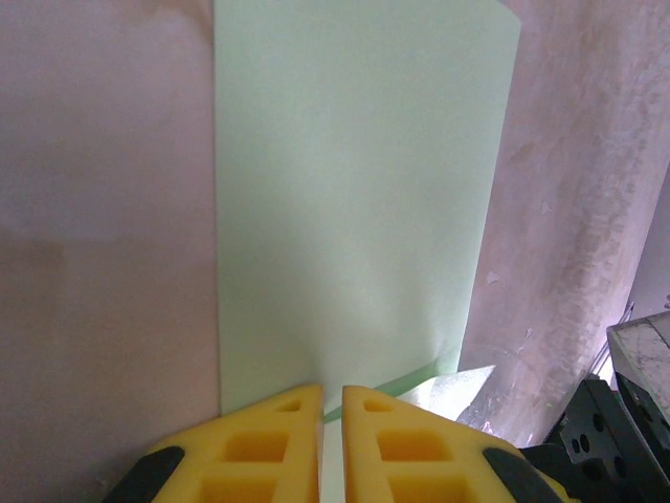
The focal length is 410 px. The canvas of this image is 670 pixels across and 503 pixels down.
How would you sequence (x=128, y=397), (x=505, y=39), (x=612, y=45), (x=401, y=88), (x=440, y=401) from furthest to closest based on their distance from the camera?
(x=612, y=45), (x=440, y=401), (x=505, y=39), (x=401, y=88), (x=128, y=397)

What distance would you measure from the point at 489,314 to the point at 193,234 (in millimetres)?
138

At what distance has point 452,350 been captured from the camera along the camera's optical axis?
0.486 ft

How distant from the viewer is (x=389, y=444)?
7.1cm

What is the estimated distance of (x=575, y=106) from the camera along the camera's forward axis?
0.177m

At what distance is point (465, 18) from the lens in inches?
3.91

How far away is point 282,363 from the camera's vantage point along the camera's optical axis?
3.31 inches

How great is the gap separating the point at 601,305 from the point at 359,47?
0.401 metres

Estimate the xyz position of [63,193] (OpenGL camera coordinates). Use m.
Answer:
(-0.032, 0.007, -0.049)

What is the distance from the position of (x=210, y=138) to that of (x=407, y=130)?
1.98 inches

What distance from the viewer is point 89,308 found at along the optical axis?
5.4cm

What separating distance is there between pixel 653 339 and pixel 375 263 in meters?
0.074

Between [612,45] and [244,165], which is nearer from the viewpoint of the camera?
[244,165]

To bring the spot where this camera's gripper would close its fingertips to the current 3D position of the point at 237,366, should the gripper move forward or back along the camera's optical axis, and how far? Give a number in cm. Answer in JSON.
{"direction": "back", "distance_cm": 1.8}

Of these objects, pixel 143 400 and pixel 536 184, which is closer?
pixel 143 400

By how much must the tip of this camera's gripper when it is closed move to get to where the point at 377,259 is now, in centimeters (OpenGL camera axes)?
(1.1, 3.3, -0.5)

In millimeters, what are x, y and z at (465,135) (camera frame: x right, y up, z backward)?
(38, 33, -114)

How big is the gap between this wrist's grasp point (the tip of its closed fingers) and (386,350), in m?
0.027

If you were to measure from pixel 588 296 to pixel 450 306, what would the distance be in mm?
247

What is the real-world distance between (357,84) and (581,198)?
0.199m

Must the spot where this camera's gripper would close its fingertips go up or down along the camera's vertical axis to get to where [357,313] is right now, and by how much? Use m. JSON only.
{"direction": "up", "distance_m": 0.020}

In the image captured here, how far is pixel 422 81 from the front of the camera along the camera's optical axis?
93 mm

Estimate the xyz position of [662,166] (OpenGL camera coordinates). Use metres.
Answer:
(0.358, 0.095, -0.437)

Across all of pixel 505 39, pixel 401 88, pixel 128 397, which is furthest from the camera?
pixel 505 39

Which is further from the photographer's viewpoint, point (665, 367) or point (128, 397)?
point (665, 367)

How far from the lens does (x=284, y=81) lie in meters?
0.067

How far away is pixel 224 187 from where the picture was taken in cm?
6.4
